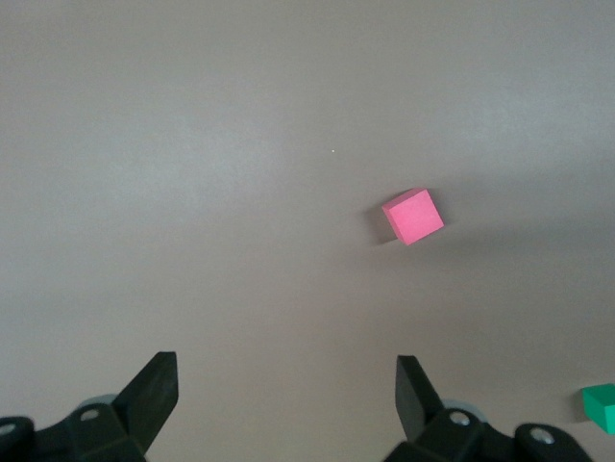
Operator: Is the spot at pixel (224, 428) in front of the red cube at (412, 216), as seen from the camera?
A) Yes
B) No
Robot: B
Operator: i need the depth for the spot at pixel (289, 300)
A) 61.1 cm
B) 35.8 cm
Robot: A
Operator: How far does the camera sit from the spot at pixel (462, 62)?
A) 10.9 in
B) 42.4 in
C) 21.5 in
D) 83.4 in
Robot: C
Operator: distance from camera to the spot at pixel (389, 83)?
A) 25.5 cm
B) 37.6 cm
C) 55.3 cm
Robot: C
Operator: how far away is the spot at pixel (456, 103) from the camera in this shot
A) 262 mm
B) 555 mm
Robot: B
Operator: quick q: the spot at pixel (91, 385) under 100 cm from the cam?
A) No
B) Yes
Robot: B
